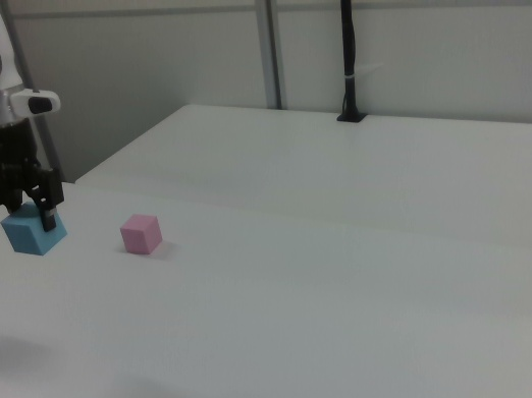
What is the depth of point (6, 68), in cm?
88.0
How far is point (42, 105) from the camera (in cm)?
91.1
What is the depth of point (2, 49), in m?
0.867
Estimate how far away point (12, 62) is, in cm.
89.4
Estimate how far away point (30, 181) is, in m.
0.947
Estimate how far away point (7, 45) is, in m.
0.877
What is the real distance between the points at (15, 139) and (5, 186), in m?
0.091
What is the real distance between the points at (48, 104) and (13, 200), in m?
0.181
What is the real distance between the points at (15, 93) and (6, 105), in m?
0.023
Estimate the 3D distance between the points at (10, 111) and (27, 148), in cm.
6.0
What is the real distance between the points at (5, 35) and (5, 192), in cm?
23.9
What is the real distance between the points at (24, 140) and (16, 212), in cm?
13.3
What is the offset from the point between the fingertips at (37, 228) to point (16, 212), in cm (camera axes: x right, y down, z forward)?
-3.1, -2.6, -0.6
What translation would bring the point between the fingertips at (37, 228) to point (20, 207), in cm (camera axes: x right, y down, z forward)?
-2.7, -3.5, 0.1
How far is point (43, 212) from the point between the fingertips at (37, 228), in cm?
4.7
